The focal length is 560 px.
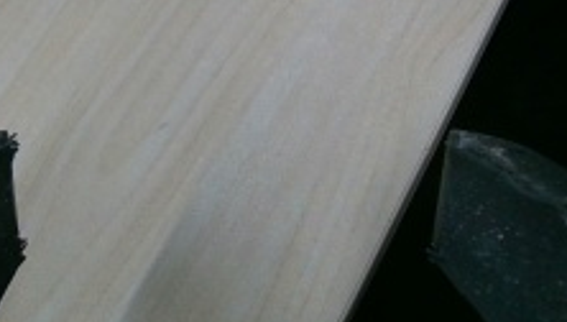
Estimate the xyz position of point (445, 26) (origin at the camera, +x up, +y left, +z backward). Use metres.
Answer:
(0.033, -0.038, -0.141)

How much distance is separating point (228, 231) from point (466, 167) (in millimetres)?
62

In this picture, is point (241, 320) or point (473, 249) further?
point (241, 320)

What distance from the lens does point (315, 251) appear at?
0.418 ft

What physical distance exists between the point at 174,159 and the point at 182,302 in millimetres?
35

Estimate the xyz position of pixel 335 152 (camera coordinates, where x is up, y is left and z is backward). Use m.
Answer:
(0.002, -0.012, -0.134)

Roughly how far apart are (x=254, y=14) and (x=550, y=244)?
98 millimetres

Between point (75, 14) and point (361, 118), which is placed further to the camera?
point (75, 14)

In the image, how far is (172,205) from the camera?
5.28 inches

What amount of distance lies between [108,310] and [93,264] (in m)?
0.01

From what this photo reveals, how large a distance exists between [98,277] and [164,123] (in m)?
0.04

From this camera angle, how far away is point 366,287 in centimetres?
13.3

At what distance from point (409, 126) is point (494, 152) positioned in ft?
0.17

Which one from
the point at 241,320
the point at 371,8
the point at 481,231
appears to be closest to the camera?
the point at 481,231

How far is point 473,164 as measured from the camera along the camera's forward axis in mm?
83

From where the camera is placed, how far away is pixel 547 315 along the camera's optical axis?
0.241 ft

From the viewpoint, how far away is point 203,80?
144 mm

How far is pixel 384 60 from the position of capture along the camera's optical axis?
0.460ft

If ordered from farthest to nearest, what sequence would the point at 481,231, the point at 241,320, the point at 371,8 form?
the point at 371,8
the point at 241,320
the point at 481,231

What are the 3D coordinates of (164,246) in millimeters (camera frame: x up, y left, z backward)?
(-20, 28, -131)

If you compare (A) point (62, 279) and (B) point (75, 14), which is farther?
(B) point (75, 14)

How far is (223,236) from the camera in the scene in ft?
0.43

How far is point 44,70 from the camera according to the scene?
152 millimetres
